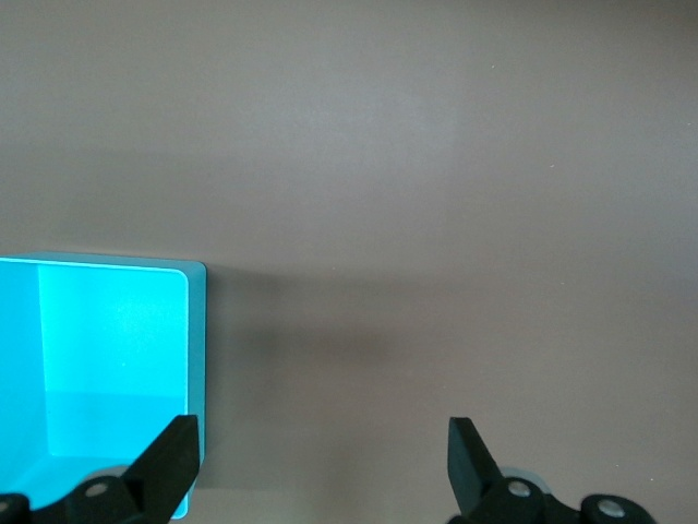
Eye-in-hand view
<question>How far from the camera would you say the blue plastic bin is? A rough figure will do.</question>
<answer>Approximately 58 cm.</answer>
